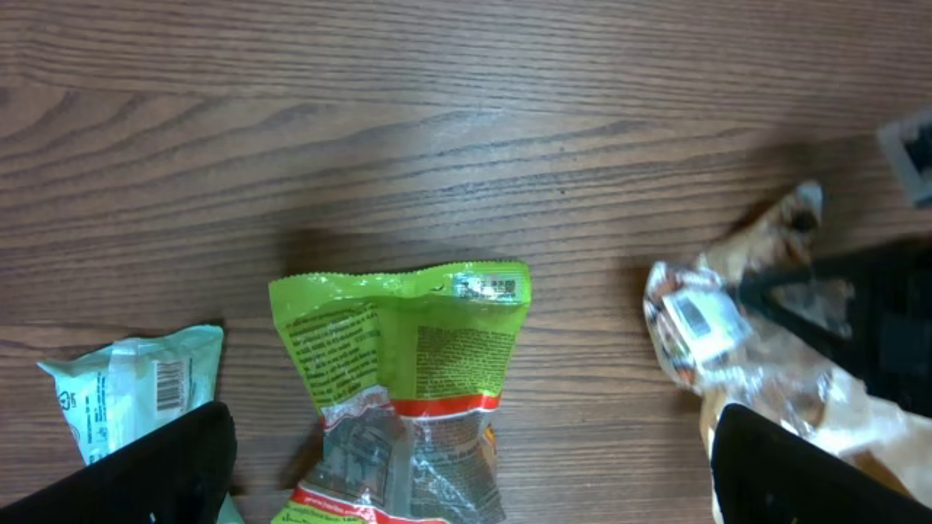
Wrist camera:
To line up with the pale green wipes pack @ (137, 383), the gripper must shift left.
Relative to the gripper, the white barcode label @ (709, 322) is on the right.
Seen from the camera, the pale green wipes pack @ (137, 383) lies at a depth of 23.6 cm.
Depth-wise, along the approach, the white barcode label @ (709, 322) lies in front of the fingers by 16.9 cm.
